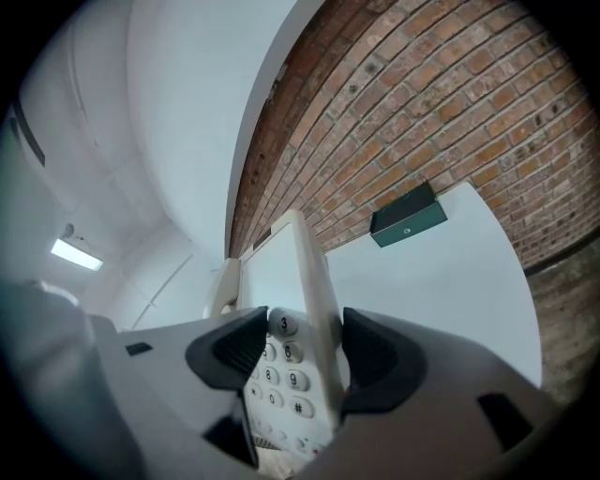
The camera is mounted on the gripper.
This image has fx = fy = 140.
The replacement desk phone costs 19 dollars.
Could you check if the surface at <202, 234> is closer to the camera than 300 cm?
yes
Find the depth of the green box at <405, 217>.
approx. 37.4 cm
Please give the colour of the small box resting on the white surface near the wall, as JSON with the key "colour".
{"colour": "dark green"}
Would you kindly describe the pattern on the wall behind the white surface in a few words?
Rows of reddish-brown bricks
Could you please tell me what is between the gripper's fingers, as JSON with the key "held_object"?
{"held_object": "white telephone with a keypad"}
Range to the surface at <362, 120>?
approx. 35.0 cm
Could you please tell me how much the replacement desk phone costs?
The replacement desk phone costs 19 dollars.
